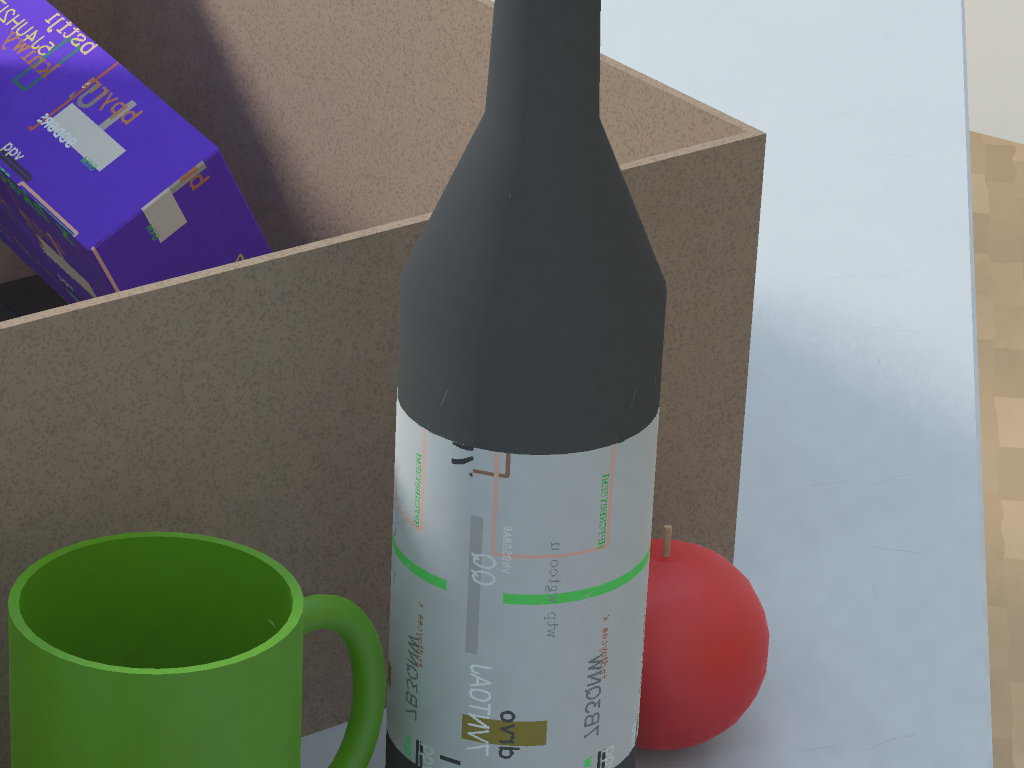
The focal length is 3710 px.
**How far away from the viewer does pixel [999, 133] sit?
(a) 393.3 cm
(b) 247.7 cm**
(a)

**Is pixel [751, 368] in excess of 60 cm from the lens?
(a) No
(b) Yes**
(b)

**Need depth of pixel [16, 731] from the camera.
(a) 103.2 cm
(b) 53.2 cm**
(a)

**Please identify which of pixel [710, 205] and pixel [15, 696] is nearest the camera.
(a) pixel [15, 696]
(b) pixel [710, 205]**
(a)

